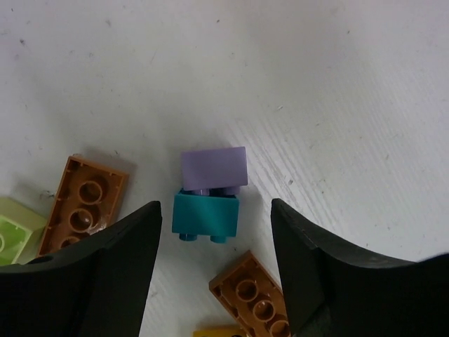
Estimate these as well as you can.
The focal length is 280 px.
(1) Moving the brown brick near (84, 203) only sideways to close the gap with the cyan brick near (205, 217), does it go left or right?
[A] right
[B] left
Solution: [A]
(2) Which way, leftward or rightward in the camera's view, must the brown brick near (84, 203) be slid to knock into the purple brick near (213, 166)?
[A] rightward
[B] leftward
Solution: [A]
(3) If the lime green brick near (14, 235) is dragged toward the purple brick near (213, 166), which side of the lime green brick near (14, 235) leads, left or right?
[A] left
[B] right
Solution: [B]
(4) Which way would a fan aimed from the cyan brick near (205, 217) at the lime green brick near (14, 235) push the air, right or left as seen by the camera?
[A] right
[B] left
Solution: [B]
